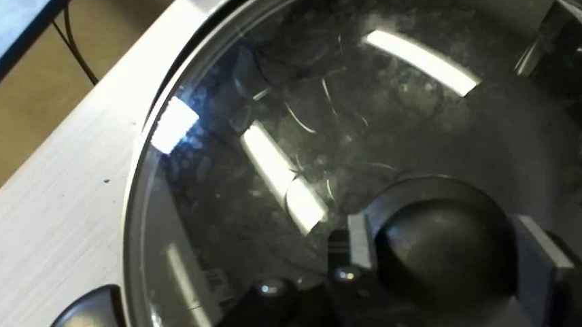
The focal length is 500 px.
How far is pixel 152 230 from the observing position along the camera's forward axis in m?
0.222

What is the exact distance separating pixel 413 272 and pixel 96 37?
4.563 feet

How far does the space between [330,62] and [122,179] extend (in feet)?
0.684

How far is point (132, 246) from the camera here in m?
0.221

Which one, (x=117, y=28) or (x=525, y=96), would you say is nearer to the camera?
(x=525, y=96)

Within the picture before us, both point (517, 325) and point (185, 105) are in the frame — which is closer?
point (517, 325)

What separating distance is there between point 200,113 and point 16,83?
4.602ft

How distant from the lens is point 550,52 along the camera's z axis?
0.206 m

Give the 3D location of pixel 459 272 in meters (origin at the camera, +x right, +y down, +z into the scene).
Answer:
(0.052, 0.034, 0.148)

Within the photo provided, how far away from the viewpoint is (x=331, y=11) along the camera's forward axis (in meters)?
0.222

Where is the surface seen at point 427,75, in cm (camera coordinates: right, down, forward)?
(5.9, -3.8, 21.4)

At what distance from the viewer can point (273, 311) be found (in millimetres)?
110

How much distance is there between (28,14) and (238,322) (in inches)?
11.99

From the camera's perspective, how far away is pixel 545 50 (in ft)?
0.679

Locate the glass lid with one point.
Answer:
(420, 130)

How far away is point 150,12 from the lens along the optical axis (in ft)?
4.432

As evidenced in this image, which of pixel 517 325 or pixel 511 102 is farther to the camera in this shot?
pixel 511 102

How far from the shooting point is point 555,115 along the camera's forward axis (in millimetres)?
201
